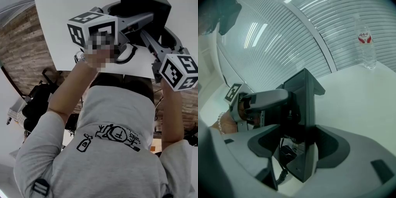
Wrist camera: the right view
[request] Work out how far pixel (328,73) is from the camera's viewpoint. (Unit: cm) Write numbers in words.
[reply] thirty-five centimetres
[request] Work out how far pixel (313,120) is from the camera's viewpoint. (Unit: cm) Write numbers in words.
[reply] ten centimetres
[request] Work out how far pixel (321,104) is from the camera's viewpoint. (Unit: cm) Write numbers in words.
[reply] twenty-three centimetres
